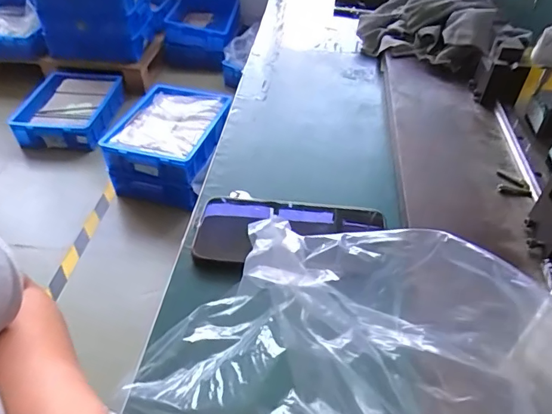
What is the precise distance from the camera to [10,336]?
30.1 centimetres

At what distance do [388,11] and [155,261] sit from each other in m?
0.954

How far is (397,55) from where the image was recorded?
619mm

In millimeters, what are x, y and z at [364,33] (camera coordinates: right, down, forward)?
(135, -267, 697)

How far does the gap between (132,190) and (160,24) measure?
1.134m

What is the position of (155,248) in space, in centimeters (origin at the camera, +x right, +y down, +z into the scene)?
(-37.6, 12.9, 141.9)

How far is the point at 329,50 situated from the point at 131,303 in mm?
840

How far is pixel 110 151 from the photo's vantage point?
1.443 m

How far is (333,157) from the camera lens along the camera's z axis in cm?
48.0

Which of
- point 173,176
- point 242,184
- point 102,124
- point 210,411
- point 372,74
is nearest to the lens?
point 210,411

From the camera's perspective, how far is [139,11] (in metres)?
2.079

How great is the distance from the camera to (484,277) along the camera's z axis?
8.58 inches

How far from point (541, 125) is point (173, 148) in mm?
1138

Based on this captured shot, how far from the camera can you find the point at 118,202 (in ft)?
5.152

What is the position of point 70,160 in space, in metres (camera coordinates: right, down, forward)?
(-0.811, -0.182, 1.795)

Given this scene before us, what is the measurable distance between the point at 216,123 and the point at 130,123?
28.6 centimetres

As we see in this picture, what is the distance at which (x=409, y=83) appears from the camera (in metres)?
0.561

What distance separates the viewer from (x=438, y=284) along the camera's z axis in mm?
231

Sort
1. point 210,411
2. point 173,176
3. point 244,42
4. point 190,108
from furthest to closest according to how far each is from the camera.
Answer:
point 244,42 → point 190,108 → point 173,176 → point 210,411

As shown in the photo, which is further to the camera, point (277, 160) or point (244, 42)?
point (244, 42)

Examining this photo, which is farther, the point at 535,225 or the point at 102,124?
the point at 102,124

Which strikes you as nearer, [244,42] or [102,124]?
[102,124]

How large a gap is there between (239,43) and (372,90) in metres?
1.699
